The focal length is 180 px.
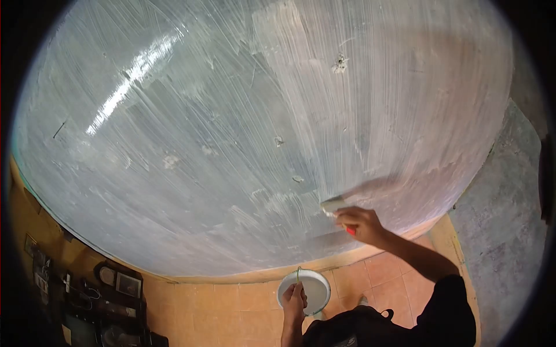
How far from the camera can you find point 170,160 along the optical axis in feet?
1.103

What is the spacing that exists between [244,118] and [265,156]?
10.0cm

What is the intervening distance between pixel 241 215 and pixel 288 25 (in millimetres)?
502

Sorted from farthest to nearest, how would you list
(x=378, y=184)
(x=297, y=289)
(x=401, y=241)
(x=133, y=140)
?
(x=378, y=184) → (x=297, y=289) → (x=401, y=241) → (x=133, y=140)

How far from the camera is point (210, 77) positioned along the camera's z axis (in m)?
0.227

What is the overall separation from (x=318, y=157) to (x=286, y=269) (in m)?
1.013

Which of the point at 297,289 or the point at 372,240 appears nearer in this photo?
the point at 372,240

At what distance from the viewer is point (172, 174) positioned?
14.53 inches

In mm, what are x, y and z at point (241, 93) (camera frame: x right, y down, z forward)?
(-64, -139, 259)

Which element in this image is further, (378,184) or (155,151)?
(378,184)

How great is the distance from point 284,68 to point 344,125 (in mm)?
168

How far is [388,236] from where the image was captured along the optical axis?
347mm

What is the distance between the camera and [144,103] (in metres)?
0.228

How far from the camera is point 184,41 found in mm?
174

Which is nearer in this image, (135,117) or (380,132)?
(135,117)

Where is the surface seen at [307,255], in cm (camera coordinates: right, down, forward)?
(15.3, 45.0, 97.3)

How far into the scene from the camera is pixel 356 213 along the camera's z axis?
385 millimetres

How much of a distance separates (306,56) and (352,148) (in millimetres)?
233

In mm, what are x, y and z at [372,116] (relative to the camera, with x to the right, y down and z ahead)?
(189, -129, 318)

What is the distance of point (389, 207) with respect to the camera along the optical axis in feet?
2.111

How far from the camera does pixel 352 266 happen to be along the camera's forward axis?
1.358 meters

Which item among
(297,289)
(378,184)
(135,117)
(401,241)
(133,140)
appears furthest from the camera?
(378,184)

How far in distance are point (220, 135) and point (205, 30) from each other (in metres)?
0.196
